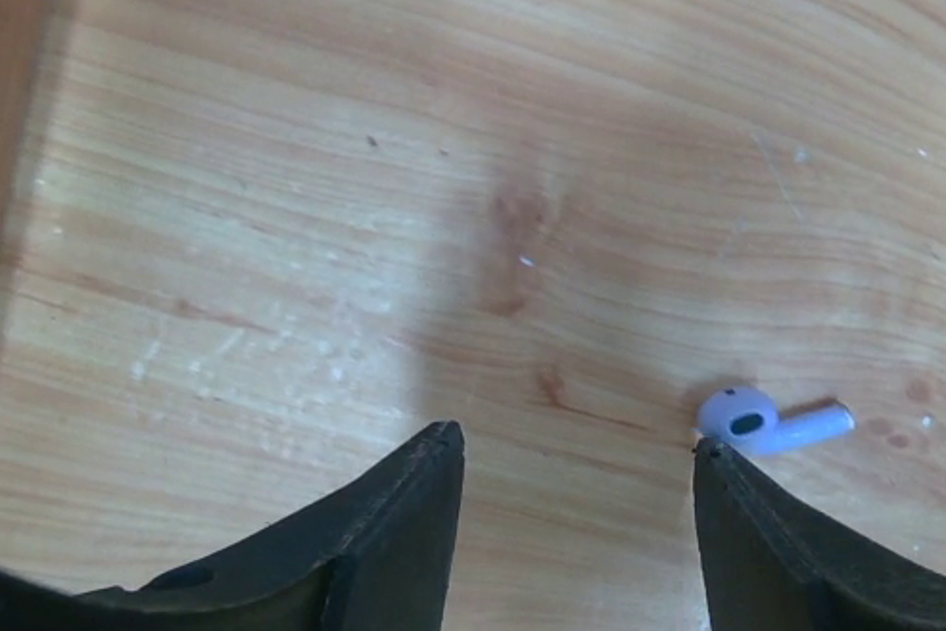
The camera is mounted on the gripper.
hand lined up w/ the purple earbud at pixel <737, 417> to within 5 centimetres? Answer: Yes.
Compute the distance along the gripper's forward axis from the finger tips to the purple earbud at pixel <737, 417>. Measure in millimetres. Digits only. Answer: 10
